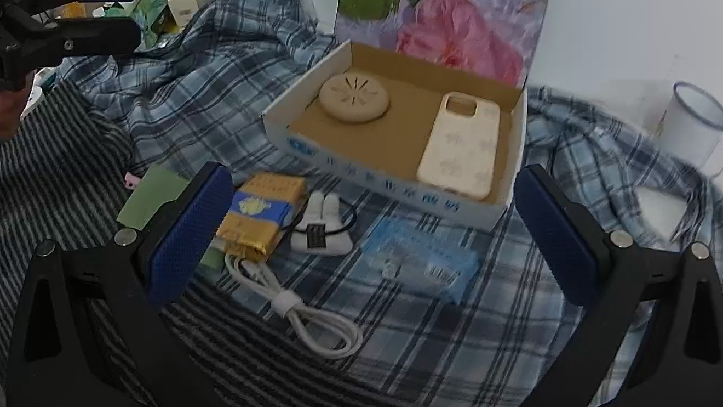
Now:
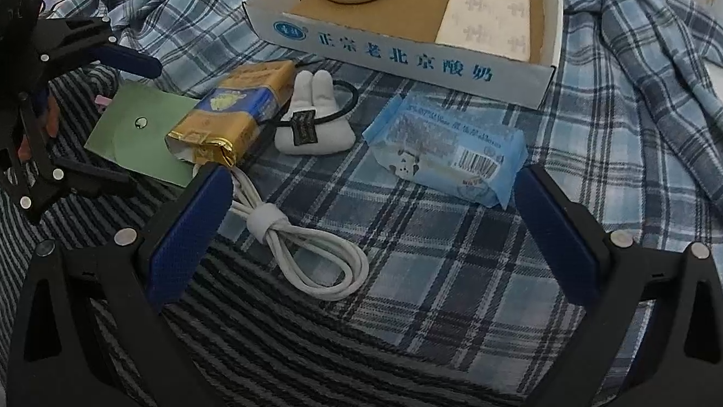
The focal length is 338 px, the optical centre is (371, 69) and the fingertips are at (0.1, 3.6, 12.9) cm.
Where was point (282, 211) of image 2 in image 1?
[298, 296]
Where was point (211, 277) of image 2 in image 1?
[242, 339]
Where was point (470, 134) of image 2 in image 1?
[439, 254]
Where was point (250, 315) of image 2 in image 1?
[274, 367]
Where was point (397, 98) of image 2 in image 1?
[384, 216]
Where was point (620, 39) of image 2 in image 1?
[567, 176]
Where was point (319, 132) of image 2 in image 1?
[328, 241]
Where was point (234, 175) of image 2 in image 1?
[259, 266]
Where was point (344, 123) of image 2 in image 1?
[346, 235]
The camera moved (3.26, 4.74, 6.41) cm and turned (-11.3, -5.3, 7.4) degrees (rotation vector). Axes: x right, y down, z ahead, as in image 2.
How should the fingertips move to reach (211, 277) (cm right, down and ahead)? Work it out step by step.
Match in image 1: (242, 339)
Lens distortion: noticeable, but triangulation still works here
Corrected for the turn = (242, 339) rotated by (11.3, 5.3, -7.4) degrees = (316, 249)
Disparity in x = 316 − 211 = 105 px
Pixels from centre = 316 − 371 = -55 px
Depth = (focal length × move right − pixels from centre × move ahead) ÷ disparity = (338 × 3.26 − (-55) × 6.41) ÷ 105 = (1101.88 − (-352.55)) ÷ 105 = 1454.43 ÷ 105 = 13.9 cm
Right of the camera ≈ -8.5 cm
Down from the camera ≈ 11.1 cm
From the fingertips = (right, down, depth) − fingertips = (-8.5, 11.1, 13.9) − (0.1, 3.6, 12.9) = (-8.6, 7.5, 1.0) cm
Is that point where the fingertips would close? no
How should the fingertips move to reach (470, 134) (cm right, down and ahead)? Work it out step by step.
Match in image 1: (439, 254)
Lens distortion: too large to triangulate
Depth by eye ≈ 16.3 cm
Right of the camera ≈ 5.0 cm
Down from the camera ≈ 3.3 cm
From the fingertips = (right, down, depth) − fingertips = (5.0, 3.3, 16.3) − (0.1, 3.6, 12.9) = (4.9, -0.3, 3.4) cm
Is that point where the fingertips would close? no
